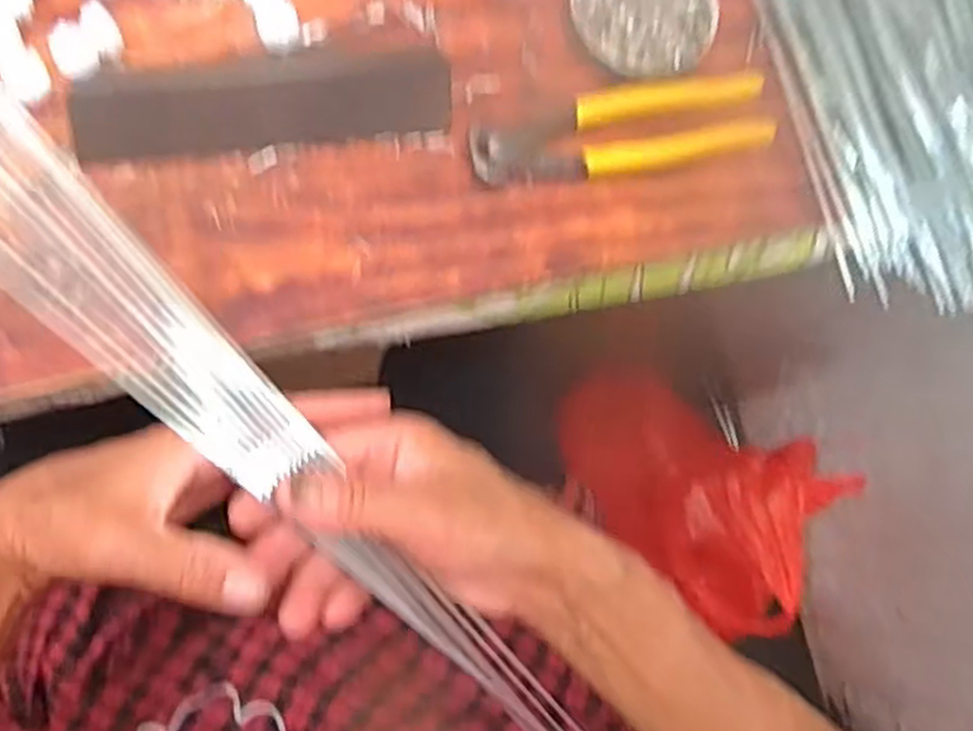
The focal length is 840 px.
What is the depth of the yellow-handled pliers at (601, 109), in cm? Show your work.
Opposite edges: (469, 164), (773, 126)
Physical size parallel to the image plane ≈ 16.5 cm
Size in pixels = √((773 - 469)² + (164 - 126)²) = 306 px
Distance from the camera = focal length · physical size / size in pixels = 840 · 16.5 / 306 = 45.3 cm
